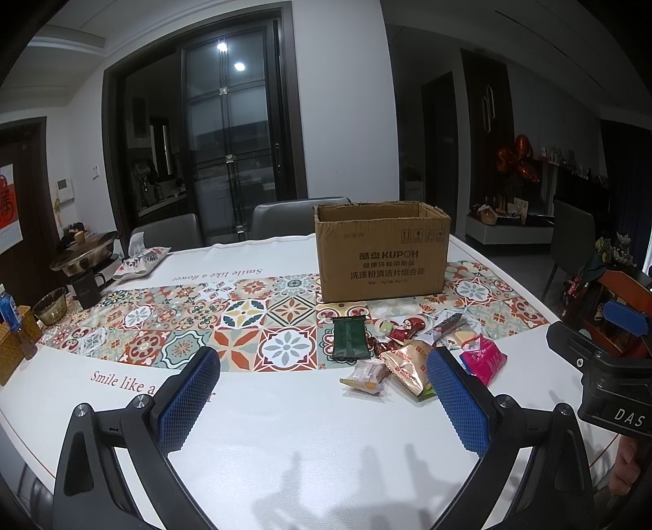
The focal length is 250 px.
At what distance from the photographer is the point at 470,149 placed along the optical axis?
2.013m

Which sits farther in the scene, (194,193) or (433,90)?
(433,90)

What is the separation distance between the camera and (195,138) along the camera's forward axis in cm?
136.1

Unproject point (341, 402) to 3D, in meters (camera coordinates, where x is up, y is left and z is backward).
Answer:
(-0.144, -0.022, -0.265)

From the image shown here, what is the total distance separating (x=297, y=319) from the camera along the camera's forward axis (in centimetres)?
41.9

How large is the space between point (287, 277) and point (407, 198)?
11.180 feet

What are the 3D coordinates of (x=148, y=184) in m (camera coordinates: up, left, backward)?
(1.184, 2.215, -2.457)

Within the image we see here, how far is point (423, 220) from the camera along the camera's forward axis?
0.376m

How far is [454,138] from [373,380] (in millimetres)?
3036

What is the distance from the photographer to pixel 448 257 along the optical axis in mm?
593

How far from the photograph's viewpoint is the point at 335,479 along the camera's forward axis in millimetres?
180

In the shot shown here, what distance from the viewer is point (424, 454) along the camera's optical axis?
19.1cm

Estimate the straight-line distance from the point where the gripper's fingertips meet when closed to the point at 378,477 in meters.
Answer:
0.170

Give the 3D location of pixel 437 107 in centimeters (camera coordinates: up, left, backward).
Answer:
(221.2, -148.5, -245.4)

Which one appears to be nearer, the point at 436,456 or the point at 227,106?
the point at 436,456

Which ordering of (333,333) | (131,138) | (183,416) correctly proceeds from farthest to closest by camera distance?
(131,138) > (333,333) > (183,416)

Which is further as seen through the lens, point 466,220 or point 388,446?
point 466,220

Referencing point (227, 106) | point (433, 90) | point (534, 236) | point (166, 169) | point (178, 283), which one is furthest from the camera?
point (166, 169)

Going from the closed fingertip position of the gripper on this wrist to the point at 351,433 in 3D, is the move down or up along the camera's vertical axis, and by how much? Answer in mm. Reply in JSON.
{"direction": "down", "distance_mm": 130}

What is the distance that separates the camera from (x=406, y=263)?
16.21 inches

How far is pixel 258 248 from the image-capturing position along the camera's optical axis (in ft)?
2.502

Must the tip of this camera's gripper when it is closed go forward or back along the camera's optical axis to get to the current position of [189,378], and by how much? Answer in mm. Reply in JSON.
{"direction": "back", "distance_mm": 52}

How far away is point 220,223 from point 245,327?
1.475m

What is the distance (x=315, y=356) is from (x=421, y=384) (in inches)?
6.00

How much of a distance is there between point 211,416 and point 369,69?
5.718 feet

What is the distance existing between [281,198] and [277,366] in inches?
55.89

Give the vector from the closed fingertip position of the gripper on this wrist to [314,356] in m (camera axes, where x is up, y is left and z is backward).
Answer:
(-0.075, 0.011, -0.205)
